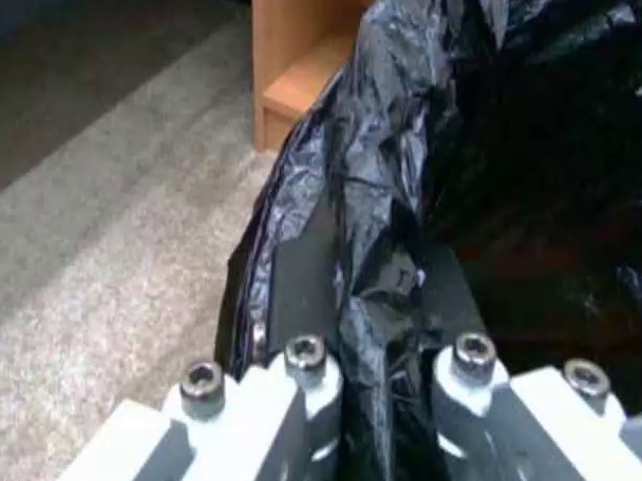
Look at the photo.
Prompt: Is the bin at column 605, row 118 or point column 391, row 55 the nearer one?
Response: point column 391, row 55

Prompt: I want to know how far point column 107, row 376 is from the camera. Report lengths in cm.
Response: 48.6 cm

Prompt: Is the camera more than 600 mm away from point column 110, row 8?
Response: yes

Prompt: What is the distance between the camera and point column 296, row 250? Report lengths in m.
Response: 0.117 m

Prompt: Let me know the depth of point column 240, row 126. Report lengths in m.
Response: 0.760 m

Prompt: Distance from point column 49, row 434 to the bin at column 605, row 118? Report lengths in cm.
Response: 46.0 cm

